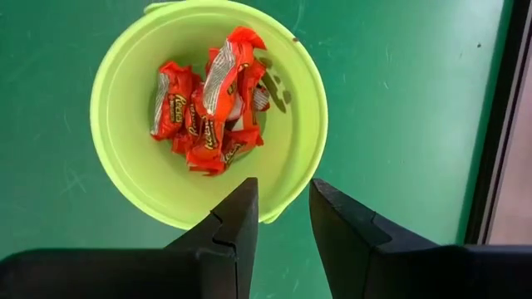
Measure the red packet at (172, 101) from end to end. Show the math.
Physical size ≈ 6.8 cm
Opposite edges: (167, 138), (178, 65)
Size in the image = √((178 - 167)² + (138 - 65)²) = 74 px
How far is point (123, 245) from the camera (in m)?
0.283
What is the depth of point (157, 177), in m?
0.209
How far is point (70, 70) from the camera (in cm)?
24.9
